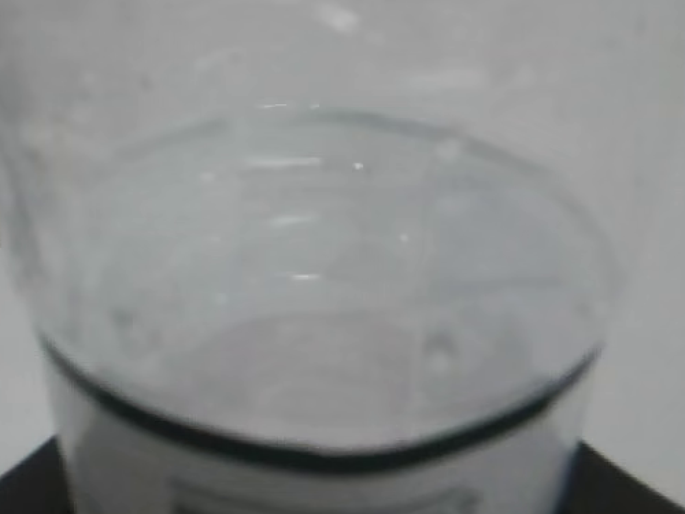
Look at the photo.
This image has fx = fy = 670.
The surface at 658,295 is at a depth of 0.43 m.
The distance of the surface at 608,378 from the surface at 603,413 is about 0.02 m.
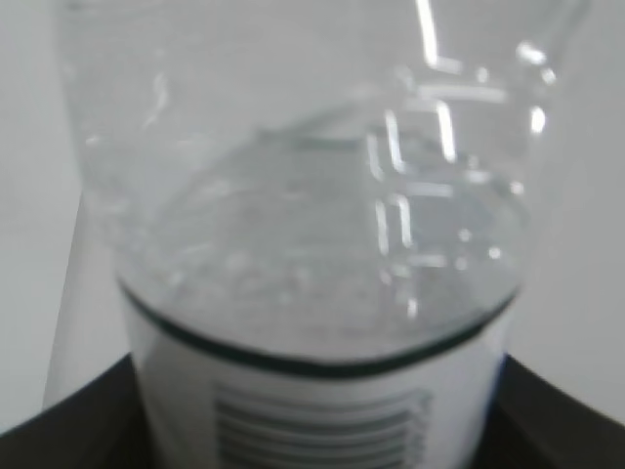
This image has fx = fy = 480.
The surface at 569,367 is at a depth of 0.31 m.
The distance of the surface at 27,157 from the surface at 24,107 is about 0.05 m.
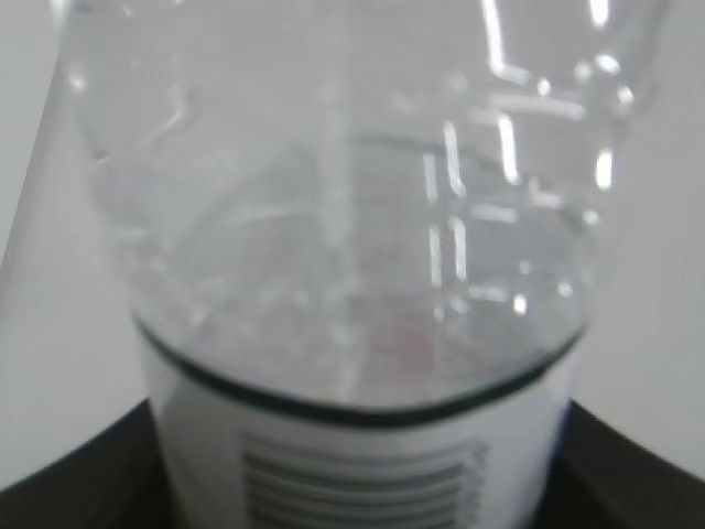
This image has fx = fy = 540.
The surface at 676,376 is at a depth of 0.29 m.
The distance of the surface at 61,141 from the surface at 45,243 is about 0.08 m.
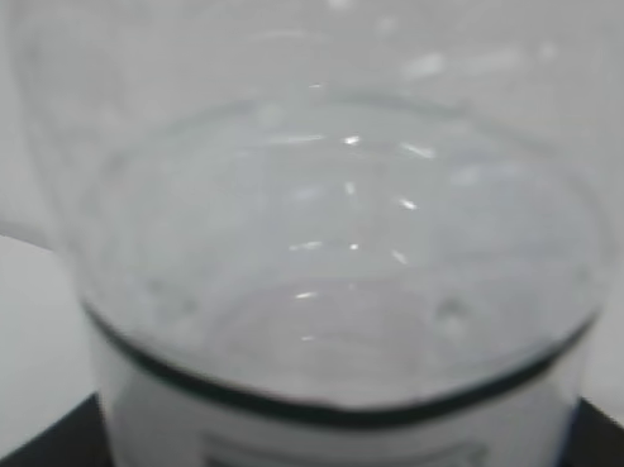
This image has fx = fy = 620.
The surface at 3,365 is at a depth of 0.43 m.
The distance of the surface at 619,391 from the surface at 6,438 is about 0.38 m.
